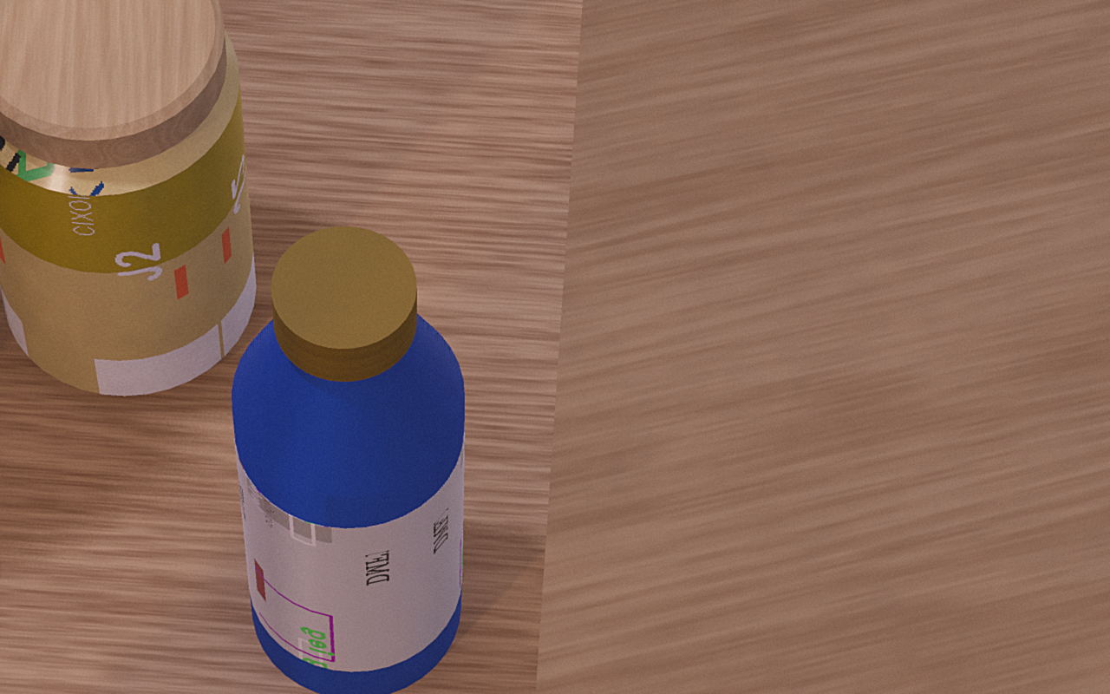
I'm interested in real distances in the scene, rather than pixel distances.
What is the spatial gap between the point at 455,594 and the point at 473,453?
0.06 meters

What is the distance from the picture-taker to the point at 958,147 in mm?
1800

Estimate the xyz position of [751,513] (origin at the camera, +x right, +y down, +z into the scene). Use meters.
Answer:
(0.097, 0.083, 1.679)

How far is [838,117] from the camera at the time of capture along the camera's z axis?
5.930 feet

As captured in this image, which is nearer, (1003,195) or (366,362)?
(366,362)

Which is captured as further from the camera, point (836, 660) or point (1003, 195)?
point (1003, 195)

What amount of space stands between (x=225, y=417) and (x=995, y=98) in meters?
1.03

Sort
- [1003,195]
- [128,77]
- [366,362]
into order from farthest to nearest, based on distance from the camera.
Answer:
[1003,195], [128,77], [366,362]

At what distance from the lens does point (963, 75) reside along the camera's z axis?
5.987 feet

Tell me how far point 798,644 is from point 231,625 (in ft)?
2.80

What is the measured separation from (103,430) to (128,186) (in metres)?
0.10

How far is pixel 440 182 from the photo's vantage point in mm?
884

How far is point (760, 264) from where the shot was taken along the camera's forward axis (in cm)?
175.7

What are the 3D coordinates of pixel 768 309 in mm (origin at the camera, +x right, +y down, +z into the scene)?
(110, -19, 1743)

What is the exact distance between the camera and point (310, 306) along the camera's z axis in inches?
27.36

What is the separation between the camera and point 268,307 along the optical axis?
33.94 inches

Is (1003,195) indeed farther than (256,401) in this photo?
Yes

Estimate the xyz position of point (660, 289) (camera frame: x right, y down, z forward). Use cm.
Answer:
(5.4, -3.0, 174.7)

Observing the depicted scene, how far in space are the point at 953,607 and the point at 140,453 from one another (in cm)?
87.5

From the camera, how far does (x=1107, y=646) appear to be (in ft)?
5.40

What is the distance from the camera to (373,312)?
69.5 cm

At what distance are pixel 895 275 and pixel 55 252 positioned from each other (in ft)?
3.32

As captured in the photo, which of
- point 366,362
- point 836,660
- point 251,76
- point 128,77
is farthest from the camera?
point 836,660
